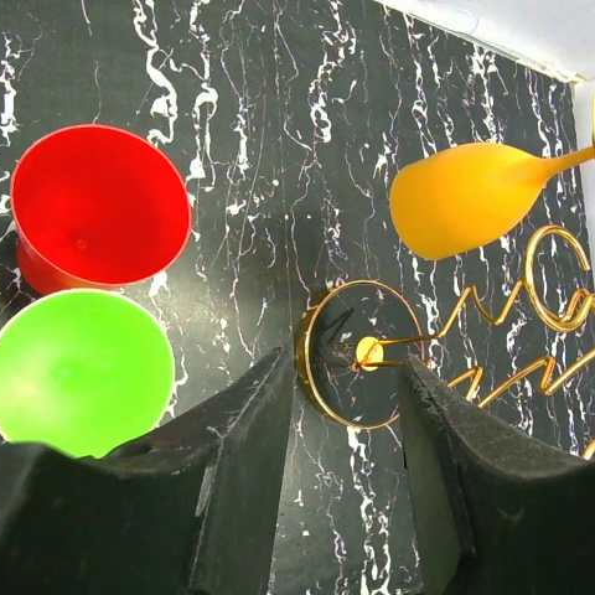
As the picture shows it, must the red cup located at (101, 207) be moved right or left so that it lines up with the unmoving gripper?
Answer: Right.
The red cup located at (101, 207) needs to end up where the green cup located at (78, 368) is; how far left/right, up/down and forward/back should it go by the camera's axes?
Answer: Left 16 mm, down 106 mm, forward 3 mm.
